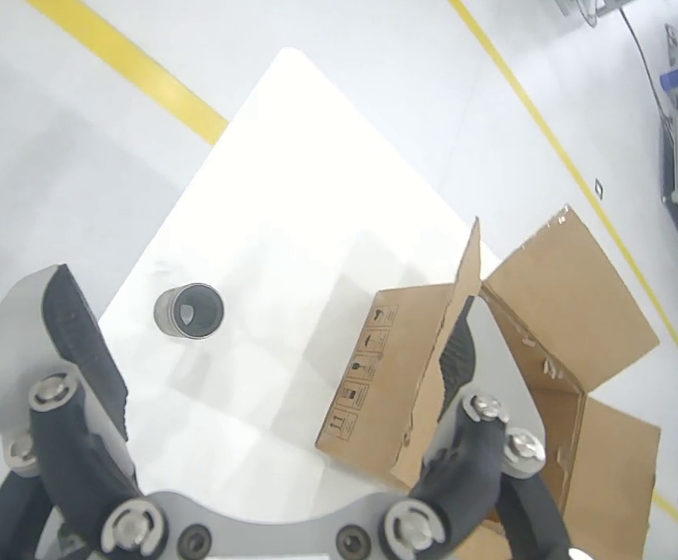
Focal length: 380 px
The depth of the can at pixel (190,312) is 328 millimeters.
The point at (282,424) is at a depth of 451 millimeters.
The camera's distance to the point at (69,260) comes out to 801 millimeters.
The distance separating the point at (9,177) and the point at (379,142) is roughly 805 millimeters.
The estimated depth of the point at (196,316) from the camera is 327 millimeters.
